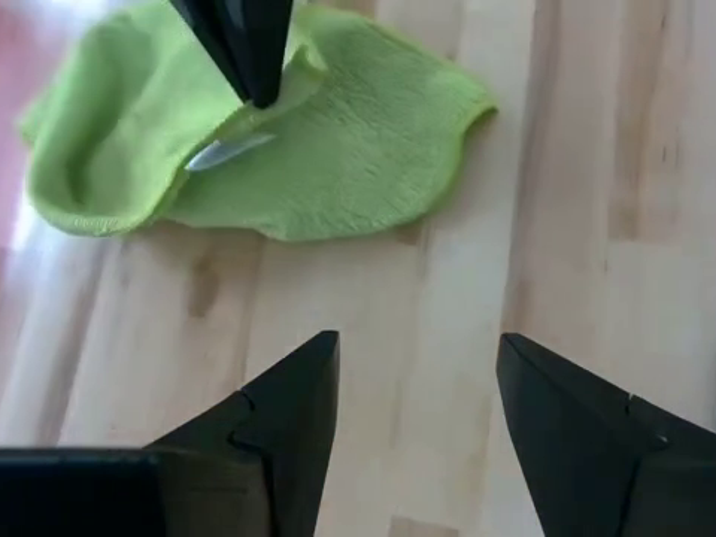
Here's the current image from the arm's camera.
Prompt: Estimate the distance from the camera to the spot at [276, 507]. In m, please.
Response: 0.061

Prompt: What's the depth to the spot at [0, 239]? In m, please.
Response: 0.296

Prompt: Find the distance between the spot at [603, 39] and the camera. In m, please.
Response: 0.232

